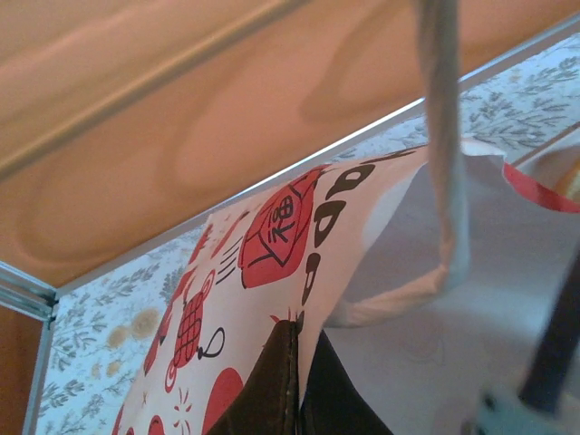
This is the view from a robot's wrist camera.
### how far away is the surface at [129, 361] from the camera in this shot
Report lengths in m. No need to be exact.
0.41 m.

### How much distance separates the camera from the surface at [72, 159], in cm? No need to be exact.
43 cm.

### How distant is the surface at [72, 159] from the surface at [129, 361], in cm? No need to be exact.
25 cm.

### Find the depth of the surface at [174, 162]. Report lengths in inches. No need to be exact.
19 in.

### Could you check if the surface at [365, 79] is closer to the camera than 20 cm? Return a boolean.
False

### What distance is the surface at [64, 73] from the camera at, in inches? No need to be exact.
14 in.

